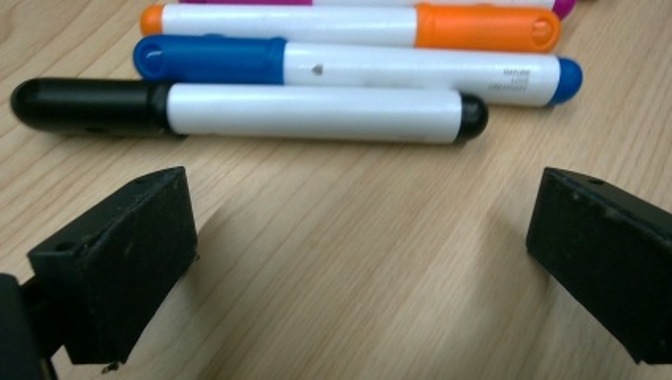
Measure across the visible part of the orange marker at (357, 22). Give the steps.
Physical span ≈ 13.5 cm
Opposite edges: (143, 14), (560, 30)
Apparent span = √((560 − 143)² + (30 − 14)²) = 417 px
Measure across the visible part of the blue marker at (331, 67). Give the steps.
Physical span ≈ 13.7 cm
Opposite edges: (133, 55), (581, 83)
Apparent span = √((581 − 133)² + (83 − 55)²) = 449 px
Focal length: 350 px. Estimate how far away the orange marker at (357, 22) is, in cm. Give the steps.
Distance = focal length × physical span / apparent span = 350 × 13.5 / 417 = 11.3 cm
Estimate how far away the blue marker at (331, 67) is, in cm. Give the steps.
Distance = focal length × physical span / apparent span = 350 × 13.7 / 449 = 10.7 cm
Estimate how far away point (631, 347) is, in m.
0.06
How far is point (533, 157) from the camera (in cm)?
10.8
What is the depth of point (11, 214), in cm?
9.9
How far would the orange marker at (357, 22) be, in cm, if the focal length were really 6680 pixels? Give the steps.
Distance = focal length × physical span / apparent span = 6680 × 13.5 / 417 = 216.3 cm
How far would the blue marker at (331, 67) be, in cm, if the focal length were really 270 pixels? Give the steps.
Distance = focal length × physical span / apparent span = 270 × 13.7 / 449 = 8.2 cm
